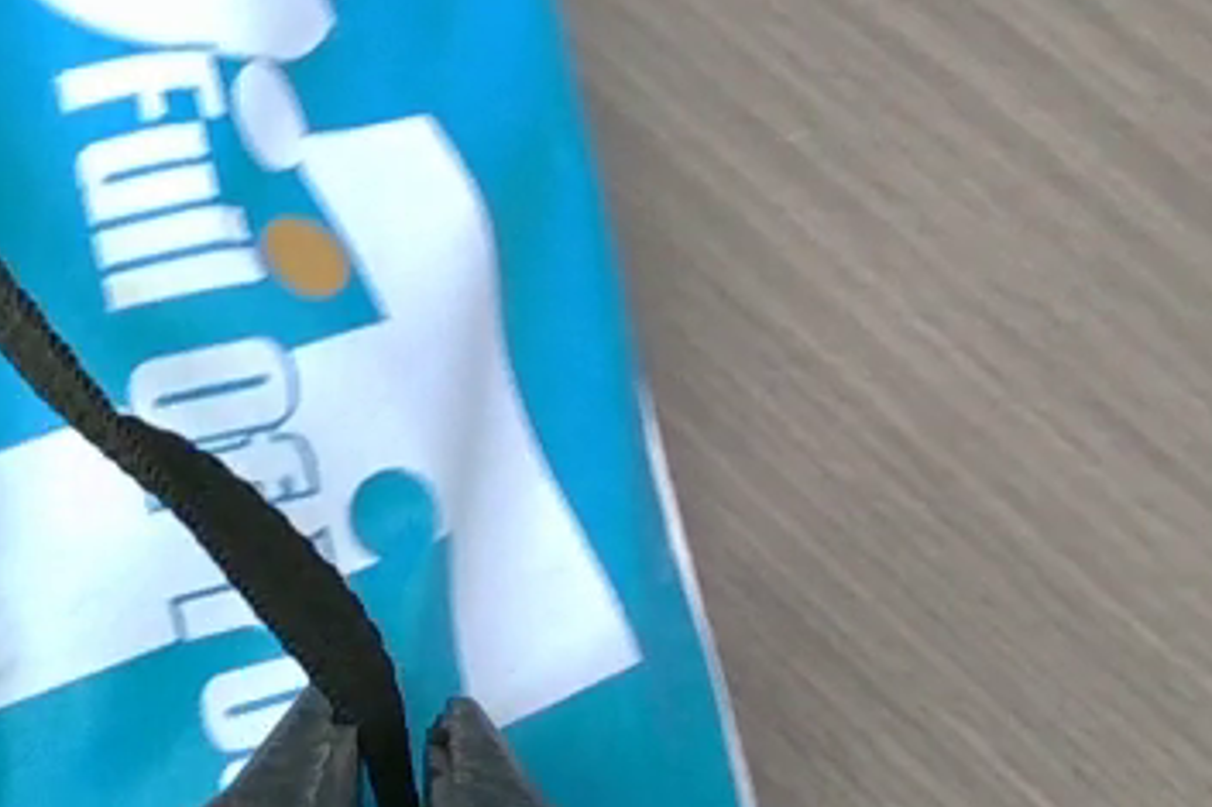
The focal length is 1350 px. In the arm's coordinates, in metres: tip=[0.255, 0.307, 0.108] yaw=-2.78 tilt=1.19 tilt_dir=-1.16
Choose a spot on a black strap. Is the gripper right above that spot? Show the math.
Black strap: pixel (293, 588)
Going straight down, the gripper lands at: (385, 724)
Offset right in the image ~ -0.009 m
Offset up in the image ~ 0.013 m
Image right, in the arm's axes = (cos(yaw), sin(yaw)) = (cos(-2.78), sin(-2.78)) = (-0.935, -0.354)
Image up, in the arm's axes = (-sin(yaw), cos(yaw)) = (0.354, -0.935)
Move = offset right * image right + offset up * image up = -0.009 * (-0.935, -0.354) + 0.013 * (0.354, -0.935) = (0.013, -0.009) m
New position = tip + move = (0.255, 0.307) + (0.013, -0.009) = (0.268, 0.298) m
Distance to move = sqrt(0.013**2 + (-0.009)**2) = 0.016 m
Lined up (within 0.02 m)? 0.016 < 0.02, so yes
